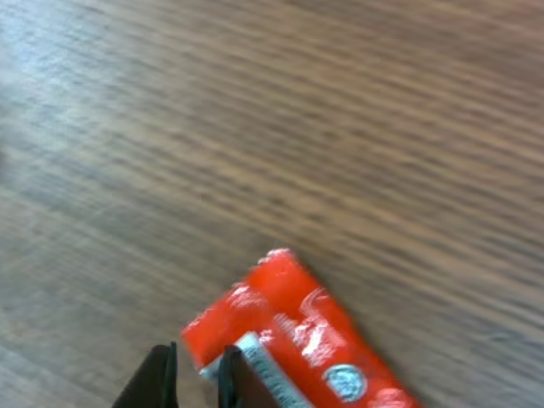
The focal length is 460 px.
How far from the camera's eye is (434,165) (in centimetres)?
11.1

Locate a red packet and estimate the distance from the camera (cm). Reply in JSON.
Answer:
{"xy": [322, 355], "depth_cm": 10.4}

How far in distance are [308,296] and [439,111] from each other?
0.171ft

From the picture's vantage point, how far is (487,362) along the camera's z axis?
11.0 centimetres

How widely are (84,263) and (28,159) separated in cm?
3.1

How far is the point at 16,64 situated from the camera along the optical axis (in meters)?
0.112

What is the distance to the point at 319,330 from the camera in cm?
10.4

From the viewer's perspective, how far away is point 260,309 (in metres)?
0.105

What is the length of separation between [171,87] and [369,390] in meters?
0.084

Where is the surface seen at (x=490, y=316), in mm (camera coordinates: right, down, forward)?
(48, 25, 110)

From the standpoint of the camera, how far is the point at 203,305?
0.362 ft

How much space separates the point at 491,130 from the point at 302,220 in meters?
0.046

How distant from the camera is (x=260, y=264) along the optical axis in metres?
0.109

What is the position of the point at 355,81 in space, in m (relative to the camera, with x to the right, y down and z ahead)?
(0.019, -0.029, 0.111)

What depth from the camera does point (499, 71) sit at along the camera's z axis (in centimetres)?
11.1
